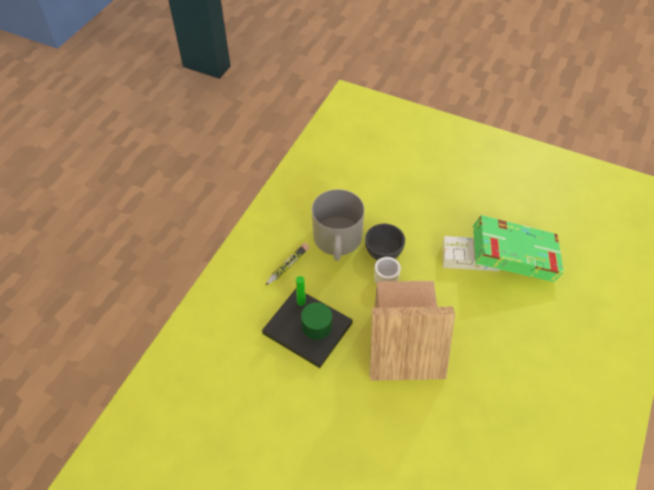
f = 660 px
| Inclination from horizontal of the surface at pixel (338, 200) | 89 deg |
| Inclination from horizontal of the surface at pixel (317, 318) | 0 deg |
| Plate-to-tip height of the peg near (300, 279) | 5.7 centimeters |
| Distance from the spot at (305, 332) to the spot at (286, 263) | 12.2 centimeters |
